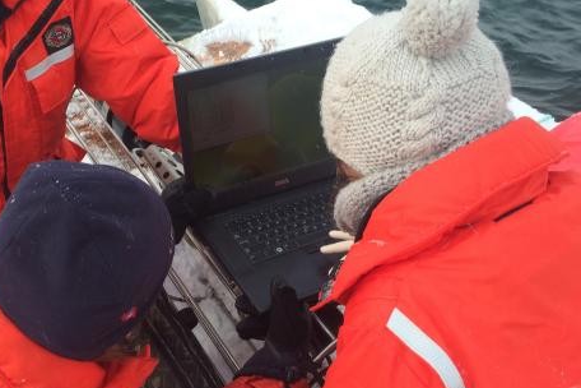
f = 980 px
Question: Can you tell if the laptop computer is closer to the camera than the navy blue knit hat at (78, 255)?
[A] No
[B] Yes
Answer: A

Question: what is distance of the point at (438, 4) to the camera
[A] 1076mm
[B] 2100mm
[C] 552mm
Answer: A

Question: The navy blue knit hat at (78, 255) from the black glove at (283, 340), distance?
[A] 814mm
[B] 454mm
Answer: B

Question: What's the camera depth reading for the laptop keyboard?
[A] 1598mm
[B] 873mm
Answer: A

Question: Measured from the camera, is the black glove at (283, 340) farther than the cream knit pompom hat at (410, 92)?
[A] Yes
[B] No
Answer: A

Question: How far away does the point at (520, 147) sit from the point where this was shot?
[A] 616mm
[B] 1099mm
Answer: B

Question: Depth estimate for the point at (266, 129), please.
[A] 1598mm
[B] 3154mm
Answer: A

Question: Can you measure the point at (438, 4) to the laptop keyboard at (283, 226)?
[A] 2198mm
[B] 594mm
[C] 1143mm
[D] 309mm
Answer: B

